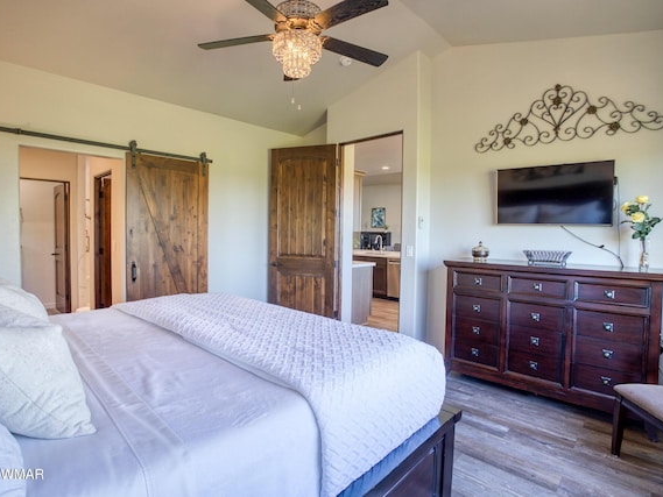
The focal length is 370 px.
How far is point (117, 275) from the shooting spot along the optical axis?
3.73m

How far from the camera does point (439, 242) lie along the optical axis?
3876 mm

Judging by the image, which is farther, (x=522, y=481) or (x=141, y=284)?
(x=141, y=284)

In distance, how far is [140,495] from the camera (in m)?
0.84

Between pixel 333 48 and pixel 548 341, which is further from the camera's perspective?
pixel 548 341

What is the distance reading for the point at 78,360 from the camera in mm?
1514

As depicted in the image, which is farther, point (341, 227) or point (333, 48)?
point (341, 227)

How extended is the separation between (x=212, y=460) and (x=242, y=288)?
3762mm

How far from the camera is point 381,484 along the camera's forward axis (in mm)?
1327

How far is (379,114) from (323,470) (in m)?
3.49

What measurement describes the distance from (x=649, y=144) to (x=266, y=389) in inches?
130

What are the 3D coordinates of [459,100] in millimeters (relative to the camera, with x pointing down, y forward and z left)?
(-1473, 3714, -1271)

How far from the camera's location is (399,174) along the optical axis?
757 centimetres

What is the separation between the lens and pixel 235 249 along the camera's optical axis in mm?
4531

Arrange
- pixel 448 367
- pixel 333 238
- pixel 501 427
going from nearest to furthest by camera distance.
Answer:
pixel 501 427 → pixel 448 367 → pixel 333 238

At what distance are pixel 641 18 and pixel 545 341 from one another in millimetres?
2425

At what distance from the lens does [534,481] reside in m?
2.05

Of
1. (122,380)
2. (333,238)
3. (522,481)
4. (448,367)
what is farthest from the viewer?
(333,238)

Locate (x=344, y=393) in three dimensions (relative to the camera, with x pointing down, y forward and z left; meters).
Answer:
(0.50, 1.28, -0.04)

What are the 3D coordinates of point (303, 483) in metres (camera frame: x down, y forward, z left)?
(0.73, 1.14, 0.09)

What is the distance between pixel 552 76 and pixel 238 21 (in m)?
2.65

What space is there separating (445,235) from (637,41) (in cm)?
209

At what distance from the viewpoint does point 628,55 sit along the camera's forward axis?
2.90 metres
